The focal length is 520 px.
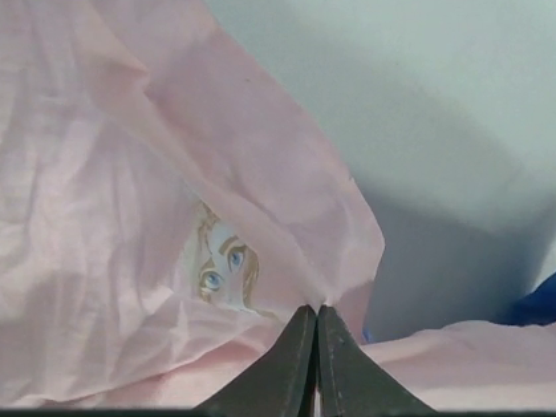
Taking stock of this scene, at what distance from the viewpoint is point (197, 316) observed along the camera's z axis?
29.1cm

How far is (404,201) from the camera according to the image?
405mm

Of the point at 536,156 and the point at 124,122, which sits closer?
the point at 124,122

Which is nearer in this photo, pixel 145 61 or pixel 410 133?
pixel 145 61

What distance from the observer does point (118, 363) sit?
288 mm

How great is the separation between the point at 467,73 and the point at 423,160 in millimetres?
70

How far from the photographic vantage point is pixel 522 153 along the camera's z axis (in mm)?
450

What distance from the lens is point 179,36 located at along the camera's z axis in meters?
0.269

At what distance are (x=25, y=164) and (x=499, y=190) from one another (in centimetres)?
37.3

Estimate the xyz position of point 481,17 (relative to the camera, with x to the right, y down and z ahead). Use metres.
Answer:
(0.143, -0.135, 0.371)

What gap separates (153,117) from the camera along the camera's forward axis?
26.2 centimetres

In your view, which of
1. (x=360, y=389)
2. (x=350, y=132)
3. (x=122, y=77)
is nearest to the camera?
(x=360, y=389)

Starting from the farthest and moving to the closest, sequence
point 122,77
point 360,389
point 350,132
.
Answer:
point 350,132
point 122,77
point 360,389

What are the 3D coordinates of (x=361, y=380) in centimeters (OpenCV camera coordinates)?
(1.4, 2.9, 8.5)

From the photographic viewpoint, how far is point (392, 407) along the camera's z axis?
73 mm

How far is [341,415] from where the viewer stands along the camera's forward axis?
0.070 meters

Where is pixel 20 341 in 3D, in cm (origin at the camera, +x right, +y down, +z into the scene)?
(-13.5, 7.0, 27.6)

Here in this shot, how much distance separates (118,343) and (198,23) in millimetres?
174

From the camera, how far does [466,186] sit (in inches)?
17.01

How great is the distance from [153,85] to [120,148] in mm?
36

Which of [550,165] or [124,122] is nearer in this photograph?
[124,122]

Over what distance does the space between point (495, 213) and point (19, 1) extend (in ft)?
1.289

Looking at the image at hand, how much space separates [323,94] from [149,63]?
4.49 inches
